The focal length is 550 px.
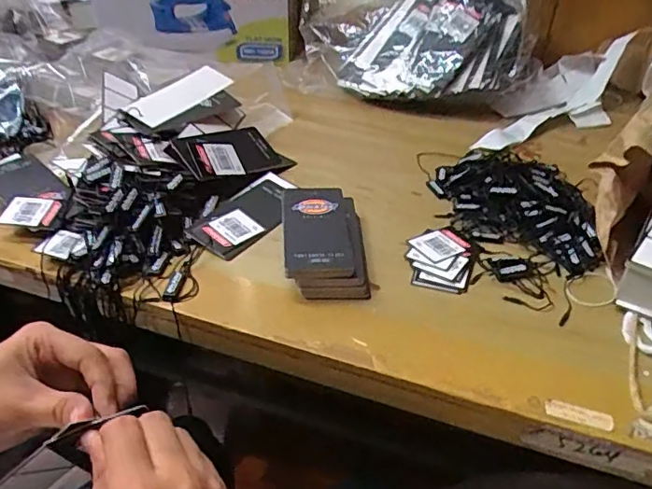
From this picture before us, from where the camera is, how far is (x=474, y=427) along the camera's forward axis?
0.349 m

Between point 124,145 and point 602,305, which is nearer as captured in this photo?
point 602,305

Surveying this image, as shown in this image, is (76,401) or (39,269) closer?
(76,401)

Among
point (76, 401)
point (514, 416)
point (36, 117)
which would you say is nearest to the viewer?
point (76, 401)

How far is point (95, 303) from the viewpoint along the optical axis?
420mm

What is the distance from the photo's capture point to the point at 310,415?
3.465 ft

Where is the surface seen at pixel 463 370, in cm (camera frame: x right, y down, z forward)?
(8.7, 8.0, 34.9)

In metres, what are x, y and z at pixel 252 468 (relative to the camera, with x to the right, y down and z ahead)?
(-0.168, 0.512, 1.259)

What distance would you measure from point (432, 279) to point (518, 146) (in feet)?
0.841

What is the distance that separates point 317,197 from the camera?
0.459m

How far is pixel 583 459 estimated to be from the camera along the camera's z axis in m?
0.332

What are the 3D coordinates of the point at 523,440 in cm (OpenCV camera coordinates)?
(12.2, 12.1, 34.1)

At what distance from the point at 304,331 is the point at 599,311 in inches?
8.44

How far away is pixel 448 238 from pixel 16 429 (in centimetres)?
33.3

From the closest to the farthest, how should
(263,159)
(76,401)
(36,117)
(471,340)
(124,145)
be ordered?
(76,401), (471,340), (124,145), (263,159), (36,117)

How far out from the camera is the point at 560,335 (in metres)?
0.380

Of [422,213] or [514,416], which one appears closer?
[514,416]

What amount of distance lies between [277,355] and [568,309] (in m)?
0.213

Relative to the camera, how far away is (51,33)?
2.293 ft

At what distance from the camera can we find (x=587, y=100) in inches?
26.37

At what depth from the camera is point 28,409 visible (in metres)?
0.283

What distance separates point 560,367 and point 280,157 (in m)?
0.331

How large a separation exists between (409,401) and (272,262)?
15.2cm
